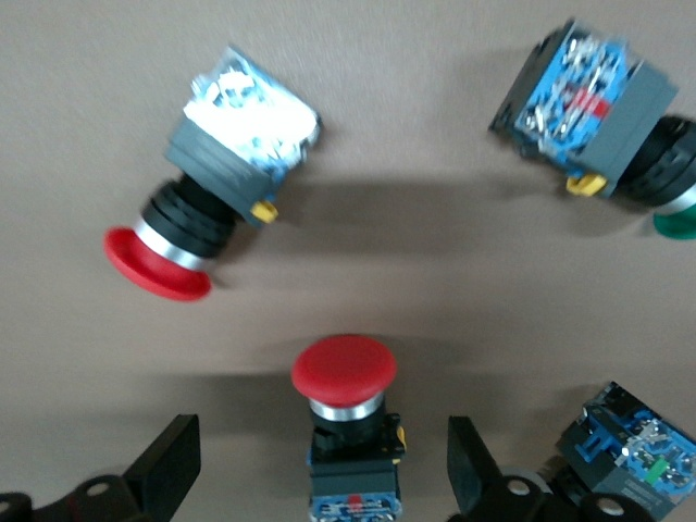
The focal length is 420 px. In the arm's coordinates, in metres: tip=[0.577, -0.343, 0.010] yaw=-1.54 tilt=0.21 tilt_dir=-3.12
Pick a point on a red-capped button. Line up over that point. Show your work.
Red-capped button: pixel (342, 370)
Spot straight below the gripper: (324, 425)
Gap right in the picture ≈ 0.007 m
Gap up in the picture ≈ 0.025 m
Picture right, in the arm's axes = (cos(yaw), sin(yaw)) = (cos(-1.54), sin(-1.54)) = (0.031, -1.000)
Picture up, in the arm's axes = (-sin(yaw), cos(yaw)) = (1.000, 0.031)
Move = gap right × picture right + gap up × picture up = 0.007 × (0.031, -1.000) + 0.025 × (1.000, 0.031) = (0.025, -0.006) m
Goal = tip + move = (0.577, -0.343) + (0.025, -0.006) = (0.602, -0.349) m
Length of the move = √(0.025² + (-0.006)²) = 0.026 m
Lined up already (within 0.02 m)? 0.026 ≥ 0.02, so no
